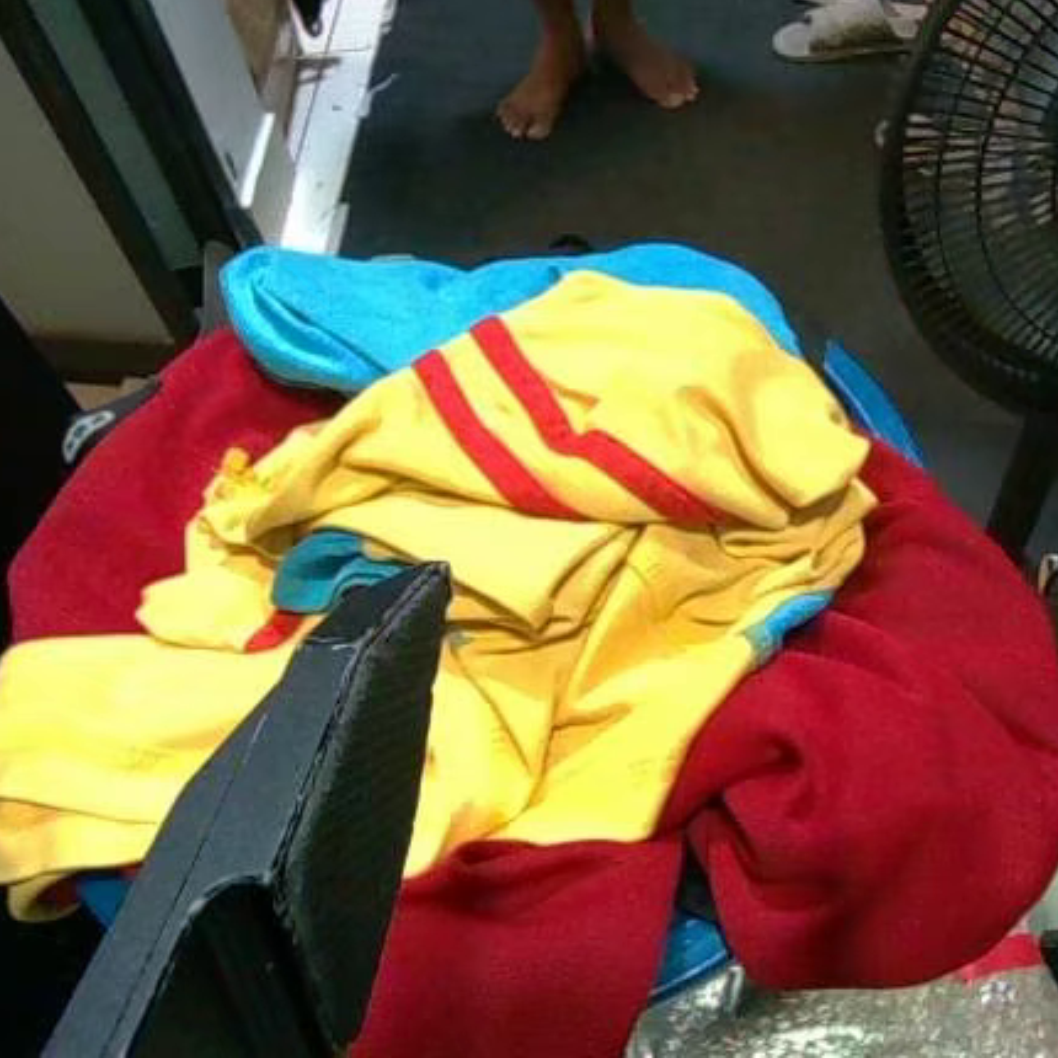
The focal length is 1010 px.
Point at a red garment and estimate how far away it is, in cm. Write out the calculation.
Pixel: (107, 540)
Edges: (28, 638), (262, 375)
Apparent size = √((262 - 28)² + (638 - 375)²) = 352 px
Real size ≈ 11.7 cm
Distance from the camera = focal length × real size / apparent size = 1010 × 11.7 / 352 = 33.6 cm
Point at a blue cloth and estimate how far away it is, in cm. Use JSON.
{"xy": [326, 321], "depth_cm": 35.6}
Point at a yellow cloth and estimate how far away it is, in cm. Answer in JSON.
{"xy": [594, 645], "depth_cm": 28.9}
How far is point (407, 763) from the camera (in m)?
0.099
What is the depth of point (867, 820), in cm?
24.0
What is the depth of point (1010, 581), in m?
0.306
